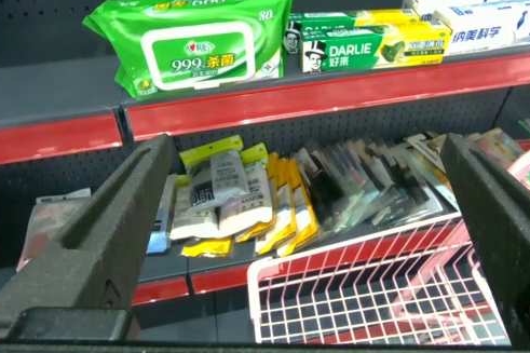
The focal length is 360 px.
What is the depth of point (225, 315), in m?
1.056
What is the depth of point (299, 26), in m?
0.475
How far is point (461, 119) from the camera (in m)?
1.002
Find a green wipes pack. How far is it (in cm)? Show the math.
Position in the image: (195, 39)
Endpoints: (115, 51), (285, 27)
Apparent span = √((285 - 115)² + (51 - 27)²) = 172 px
Real span ≈ 18.2 cm
Depth = focal length · real span / apparent span = 360 · 18.2 / 172 = 38.1 cm
